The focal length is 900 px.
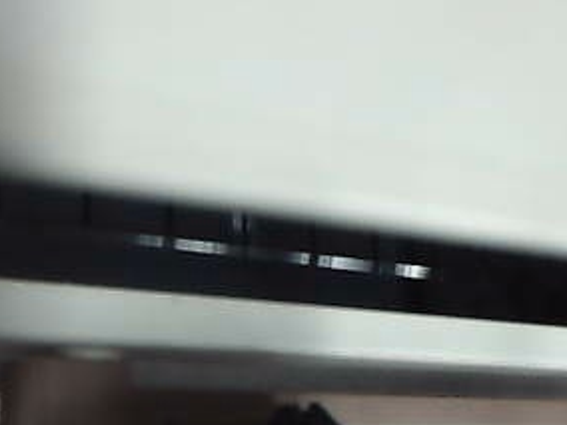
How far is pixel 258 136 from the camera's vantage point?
0.434 feet

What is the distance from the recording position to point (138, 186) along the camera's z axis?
0.400ft

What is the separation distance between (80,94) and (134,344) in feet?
0.11

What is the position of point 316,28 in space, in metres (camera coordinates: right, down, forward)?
(0.005, -0.029, 0.146)

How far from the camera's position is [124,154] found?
12.1 centimetres

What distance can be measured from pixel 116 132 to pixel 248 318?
0.03 m

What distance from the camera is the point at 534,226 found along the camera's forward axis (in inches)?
6.05

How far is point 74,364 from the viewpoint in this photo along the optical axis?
0.411 feet

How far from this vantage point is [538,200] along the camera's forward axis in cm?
15.6

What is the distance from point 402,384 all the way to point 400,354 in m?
0.03

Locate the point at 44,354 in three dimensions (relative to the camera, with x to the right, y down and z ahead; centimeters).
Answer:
(-3.3, 2.0, 12.4)

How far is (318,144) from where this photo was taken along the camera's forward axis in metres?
0.14

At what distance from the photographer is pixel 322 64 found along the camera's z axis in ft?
0.47

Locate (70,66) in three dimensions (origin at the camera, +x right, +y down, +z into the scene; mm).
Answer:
(-28, -19, 121)

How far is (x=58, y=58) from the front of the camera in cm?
12.1

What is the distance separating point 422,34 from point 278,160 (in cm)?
4.2

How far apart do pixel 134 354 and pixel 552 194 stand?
0.08m

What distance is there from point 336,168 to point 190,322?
33 millimetres
